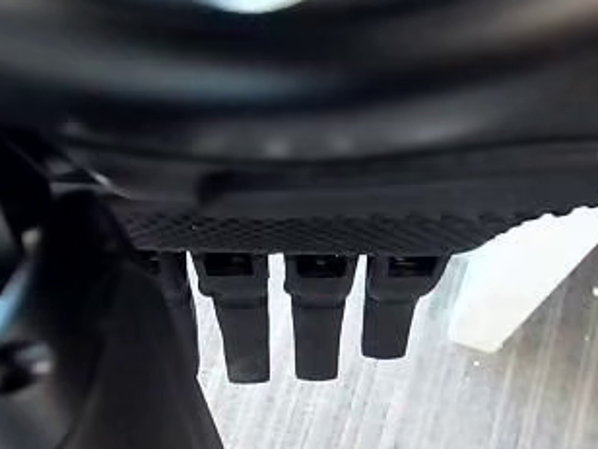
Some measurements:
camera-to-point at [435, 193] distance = 7.4cm.
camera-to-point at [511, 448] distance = 58.8cm.
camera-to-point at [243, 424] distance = 64.0cm.
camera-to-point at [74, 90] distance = 5.4cm.
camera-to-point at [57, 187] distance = 6.4cm.
